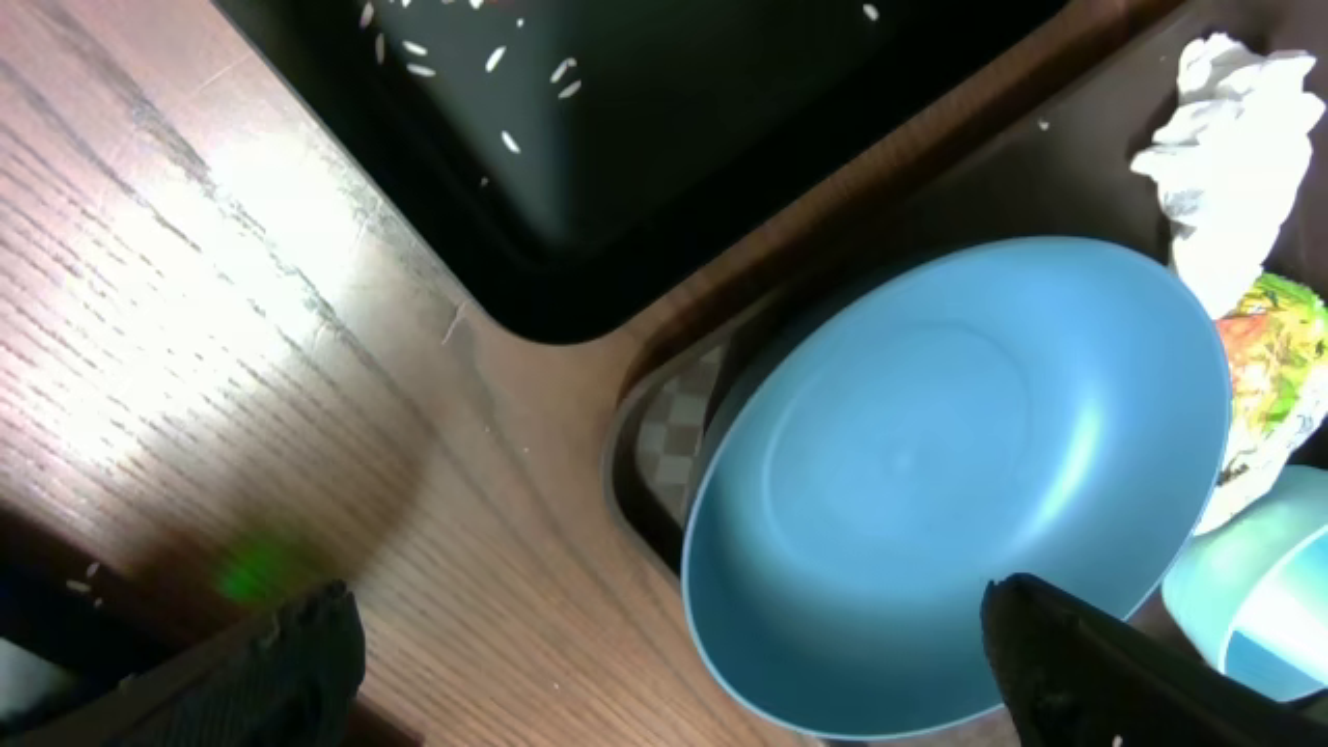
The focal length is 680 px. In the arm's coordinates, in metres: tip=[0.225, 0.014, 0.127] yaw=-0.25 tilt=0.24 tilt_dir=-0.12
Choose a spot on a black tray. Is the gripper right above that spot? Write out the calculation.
Black tray: at (561, 293)
Where the gripper would land: (581, 353)
Offset right in the picture ≈ -0.002 m
Offset up in the picture ≈ 0.008 m
Picture right, in the arm's axes = (cos(yaw), sin(yaw)) = (cos(-0.25), sin(-0.25)) = (0.969, -0.247)
Picture up, in the arm's axes = (-sin(yaw), cos(yaw)) = (0.247, 0.969)
Move = offset right × picture right + offset up × picture up = -0.002 × (0.969, -0.247) + 0.008 × (0.247, 0.969) = (0.000, 0.008) m
New position = tip + move = (0.225, 0.014) + (0.000, 0.008) = (0.225, 0.022) m
Length of the move = √(0.000² + 0.008²) = 0.008 m
Lined up (within 0.02 m)? 0.008 < 0.02, so yes
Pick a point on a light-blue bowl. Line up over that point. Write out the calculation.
Light-blue bowl: at (976, 438)
Where the gripper would land: (581, 353)
Offset right in the picture ≈ 0.160 m
Offset up in the picture ≈ -0.063 m
Picture right, in the arm's axes = (cos(yaw), sin(yaw)) = (cos(-0.25), sin(-0.25)) = (0.969, -0.247)
Picture up, in the arm's axes = (-sin(yaw), cos(yaw)) = (0.247, 0.969)
Move = offset right × picture right + offset up × picture up = 0.160 × (0.969, -0.247) + (-0.063) × (0.247, 0.969) = (0.139, -0.101) m
New position = tip + move = (0.225, 0.014) + (0.139, -0.101) = (0.364, -0.087) m
Length of the move = √(0.139² + (-0.101)²) = 0.172 m
Lined up before the move (within 0.02 m)? 0.172 ≥ 0.02, so no
